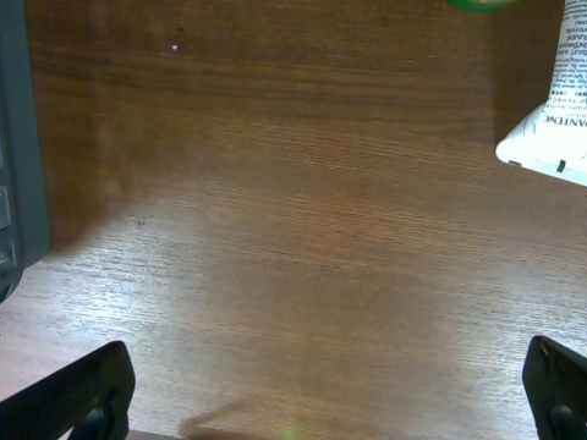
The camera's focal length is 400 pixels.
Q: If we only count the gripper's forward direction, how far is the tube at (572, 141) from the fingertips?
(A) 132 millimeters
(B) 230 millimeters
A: A
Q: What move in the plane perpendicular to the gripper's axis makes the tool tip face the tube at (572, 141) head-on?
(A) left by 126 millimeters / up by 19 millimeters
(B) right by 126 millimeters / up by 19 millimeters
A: B
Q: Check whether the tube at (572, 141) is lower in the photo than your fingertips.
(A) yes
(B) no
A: B
